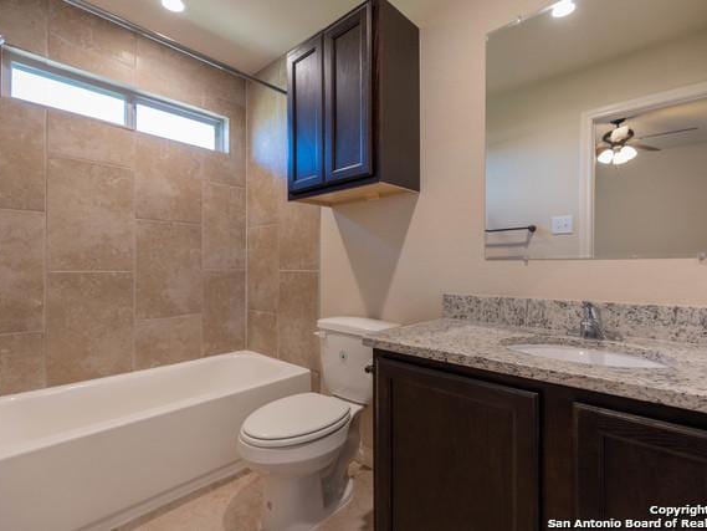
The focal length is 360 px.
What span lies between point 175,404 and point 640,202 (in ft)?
6.83

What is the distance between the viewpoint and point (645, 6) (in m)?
1.17

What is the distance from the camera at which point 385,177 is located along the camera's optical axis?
60.8 inches

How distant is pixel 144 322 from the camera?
7.29 ft

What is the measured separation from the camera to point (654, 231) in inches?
45.3

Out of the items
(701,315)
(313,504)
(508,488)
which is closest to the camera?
(508,488)

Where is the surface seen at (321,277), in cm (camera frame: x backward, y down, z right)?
(-220, 8, -20)

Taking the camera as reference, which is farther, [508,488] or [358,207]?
[358,207]

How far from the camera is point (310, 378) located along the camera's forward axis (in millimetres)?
2258

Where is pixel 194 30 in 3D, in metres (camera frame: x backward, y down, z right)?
(-2.08, -1.38, -0.93)

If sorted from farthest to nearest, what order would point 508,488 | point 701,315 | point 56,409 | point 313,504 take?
point 56,409 > point 313,504 > point 701,315 > point 508,488

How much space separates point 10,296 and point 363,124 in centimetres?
193

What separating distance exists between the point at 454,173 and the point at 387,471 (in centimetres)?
121

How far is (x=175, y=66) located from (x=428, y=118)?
5.79ft

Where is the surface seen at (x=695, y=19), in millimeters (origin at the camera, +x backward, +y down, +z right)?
(-1106, -751, 1043)

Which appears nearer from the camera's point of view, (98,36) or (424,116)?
(424,116)

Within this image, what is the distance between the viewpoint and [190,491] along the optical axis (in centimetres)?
175

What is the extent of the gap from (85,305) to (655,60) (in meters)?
2.76

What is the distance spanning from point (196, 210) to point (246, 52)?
3.59 ft

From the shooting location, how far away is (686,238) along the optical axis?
43.5 inches

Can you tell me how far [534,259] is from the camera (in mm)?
1390

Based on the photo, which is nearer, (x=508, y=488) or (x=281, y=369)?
(x=508, y=488)

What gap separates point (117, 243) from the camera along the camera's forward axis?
6.91ft
